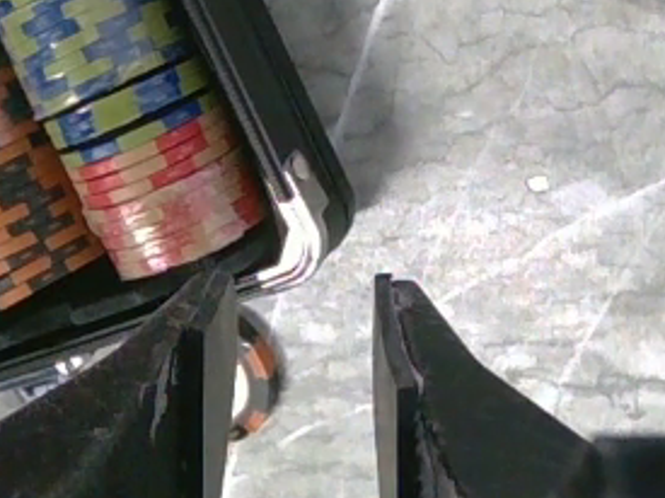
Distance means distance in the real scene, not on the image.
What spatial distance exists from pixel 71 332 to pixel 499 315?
0.106 m

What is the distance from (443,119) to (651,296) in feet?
0.205

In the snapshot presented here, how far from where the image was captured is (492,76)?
9.25 inches

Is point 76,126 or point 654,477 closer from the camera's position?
point 654,477

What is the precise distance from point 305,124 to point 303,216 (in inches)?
0.92

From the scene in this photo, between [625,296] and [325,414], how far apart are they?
0.294 ft

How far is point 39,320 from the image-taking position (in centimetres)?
26.1

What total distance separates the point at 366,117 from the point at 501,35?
0.128 ft

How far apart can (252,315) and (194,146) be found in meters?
0.072

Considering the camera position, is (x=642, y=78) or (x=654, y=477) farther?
(x=642, y=78)

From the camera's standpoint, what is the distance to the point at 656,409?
251mm

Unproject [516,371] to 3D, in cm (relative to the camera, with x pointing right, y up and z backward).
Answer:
(4.5, -3.0, -26.2)

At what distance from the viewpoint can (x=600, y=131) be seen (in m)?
0.231

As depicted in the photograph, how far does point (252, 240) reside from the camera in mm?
232

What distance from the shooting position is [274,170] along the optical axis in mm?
223

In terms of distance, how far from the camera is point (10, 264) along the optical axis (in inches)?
9.75

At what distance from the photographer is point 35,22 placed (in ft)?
0.715

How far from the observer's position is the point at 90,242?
253 millimetres

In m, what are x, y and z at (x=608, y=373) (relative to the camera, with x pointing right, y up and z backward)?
(0.066, -0.029, -0.252)

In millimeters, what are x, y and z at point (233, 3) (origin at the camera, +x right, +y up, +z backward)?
(-22, 53, -225)
